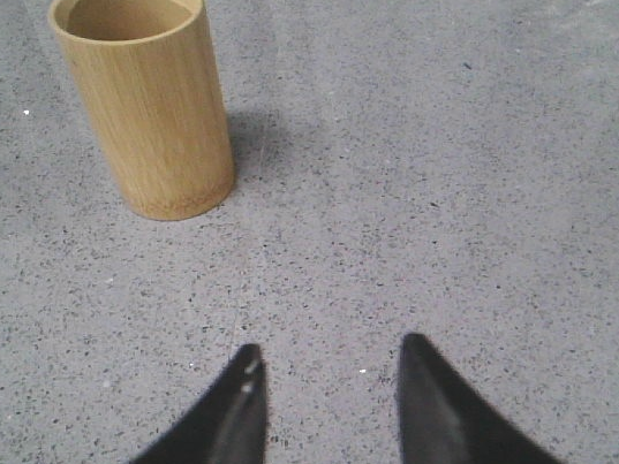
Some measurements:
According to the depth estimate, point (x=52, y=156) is 0.422 meters from the camera.
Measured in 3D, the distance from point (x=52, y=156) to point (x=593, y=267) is 0.375 meters.
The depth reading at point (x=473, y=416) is 0.081 meters.
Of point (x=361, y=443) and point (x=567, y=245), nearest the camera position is point (x=361, y=443).
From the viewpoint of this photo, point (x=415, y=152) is 0.416 meters away.
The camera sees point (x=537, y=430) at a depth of 0.276 meters.
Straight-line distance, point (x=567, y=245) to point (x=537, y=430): 0.127 meters.
